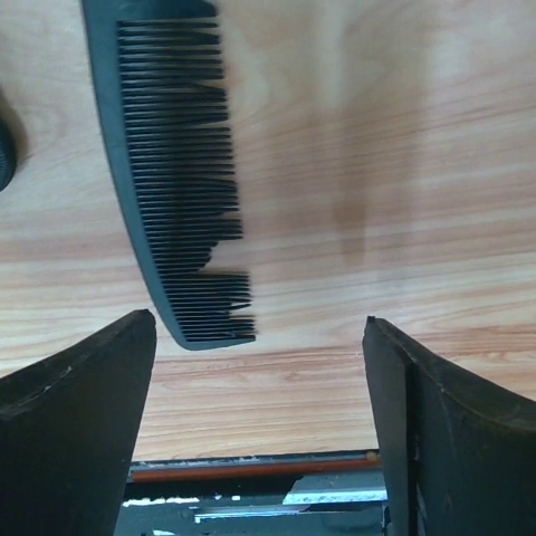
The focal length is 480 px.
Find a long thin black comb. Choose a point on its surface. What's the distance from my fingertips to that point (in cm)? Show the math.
Where the fingertips would meet: at (257, 323), depth ≈ 14.9 cm
Long thin black comb: at (151, 36), depth ≈ 11.7 cm
Forward = object depth − fingertip depth = 11.7 − 14.9 = -3.2 cm
Right of the fingertips ≈ -2.5 cm
Down from the fingertips ≈ -7.4 cm
Distance = √(forward² + right² + down²) = √((-3.2)² + (-2.5)² + (-7.4)²) = 8.4 cm
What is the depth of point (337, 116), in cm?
12.9
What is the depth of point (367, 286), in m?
0.163
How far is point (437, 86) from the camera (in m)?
0.123
